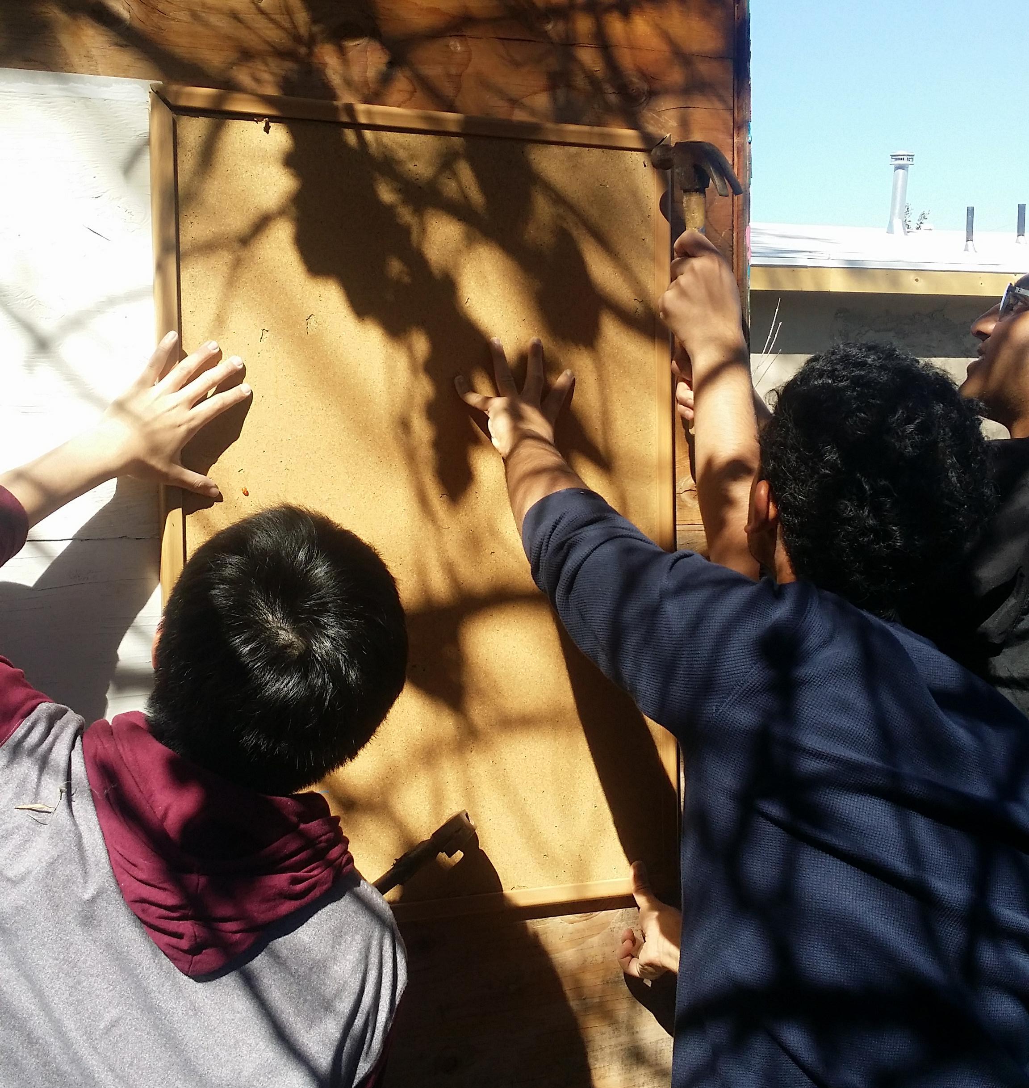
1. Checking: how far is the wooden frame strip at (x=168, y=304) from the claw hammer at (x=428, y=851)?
about 66.7 centimetres
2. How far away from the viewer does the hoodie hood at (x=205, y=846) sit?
about 112.6 centimetres
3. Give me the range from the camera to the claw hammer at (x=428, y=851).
about 152.1 centimetres
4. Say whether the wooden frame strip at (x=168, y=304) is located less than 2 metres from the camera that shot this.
yes
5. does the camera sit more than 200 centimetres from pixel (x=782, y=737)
no
